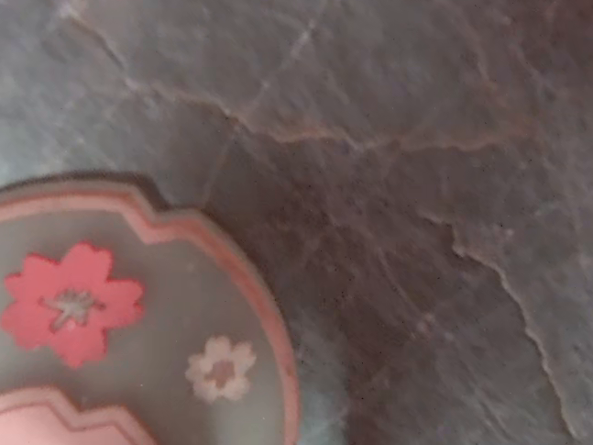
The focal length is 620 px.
What distance is pixel <143, 399> from the camera at? (Unit: metres) Number only.
0.092
Camera distance of pixel <199, 116>? (Unit: metres) Number only.
0.082
Along the viewing direction, how far away is pixel <521, 345>? (Unit: metres) Number only.
0.099
What is the depth value of pixel <282, 405>? (Unit: metres) Number only.
0.095
Looking at this photo, what's the depth of pixel <441, 121>? (Unit: metres) Number only.
0.085
How far into the scene is pixel <334, 65>, counting from the camera? (Unit: metres) Number only.
0.081
